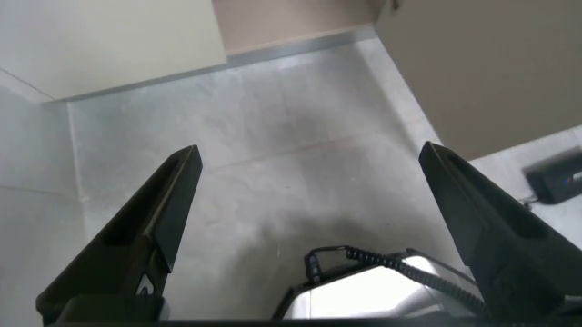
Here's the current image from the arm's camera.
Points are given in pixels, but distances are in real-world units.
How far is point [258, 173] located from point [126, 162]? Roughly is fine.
About 34 cm apart.

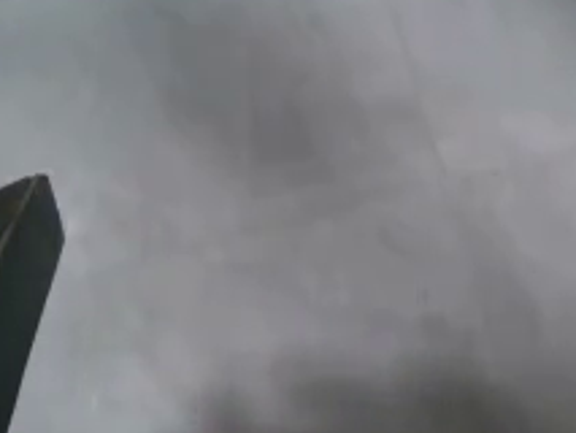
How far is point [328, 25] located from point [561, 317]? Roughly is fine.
About 33 cm apart.

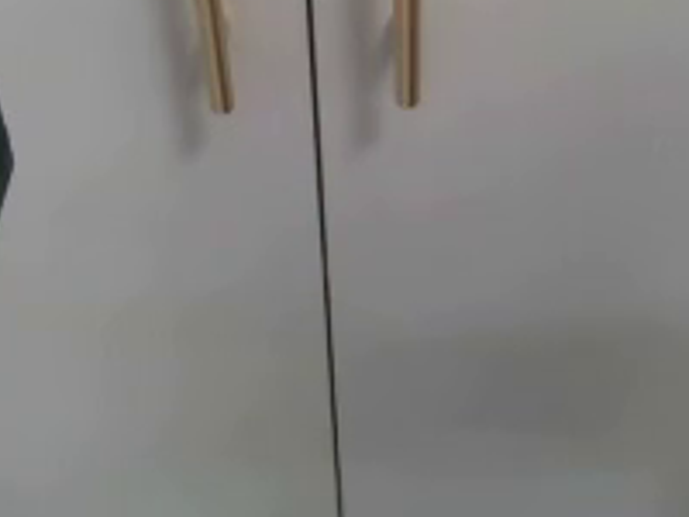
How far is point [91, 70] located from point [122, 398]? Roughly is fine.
About 23 cm apart.

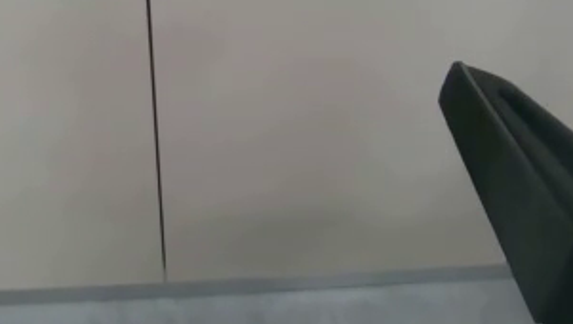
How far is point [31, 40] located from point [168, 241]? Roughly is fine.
About 27 cm apart.

